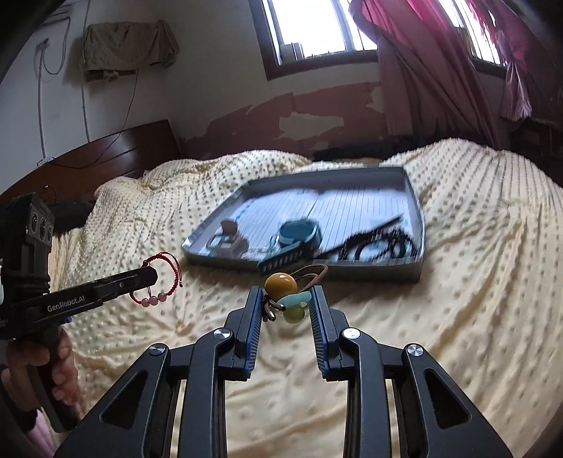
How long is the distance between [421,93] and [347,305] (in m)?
1.118

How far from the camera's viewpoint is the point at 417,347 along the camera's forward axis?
0.064 m

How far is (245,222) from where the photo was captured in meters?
0.389

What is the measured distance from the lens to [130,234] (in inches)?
15.83

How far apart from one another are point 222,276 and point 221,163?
22.78 inches

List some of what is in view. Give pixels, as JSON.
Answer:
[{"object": "hair tie", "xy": [292, 296]}]

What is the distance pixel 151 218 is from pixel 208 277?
31.4 cm

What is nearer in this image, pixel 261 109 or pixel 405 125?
pixel 405 125

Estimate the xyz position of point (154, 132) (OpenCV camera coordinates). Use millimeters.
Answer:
(-929, -762, 1231)

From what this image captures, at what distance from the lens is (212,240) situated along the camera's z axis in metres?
0.322

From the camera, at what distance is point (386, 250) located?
0.237 metres

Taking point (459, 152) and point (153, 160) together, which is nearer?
point (459, 152)

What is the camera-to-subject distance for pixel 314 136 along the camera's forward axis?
3.666ft

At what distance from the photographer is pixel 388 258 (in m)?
0.226

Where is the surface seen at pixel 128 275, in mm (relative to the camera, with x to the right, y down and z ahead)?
(-135, 33, 153)

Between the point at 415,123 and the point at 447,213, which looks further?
the point at 415,123

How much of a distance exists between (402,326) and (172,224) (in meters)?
0.429

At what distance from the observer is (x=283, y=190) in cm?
45.2
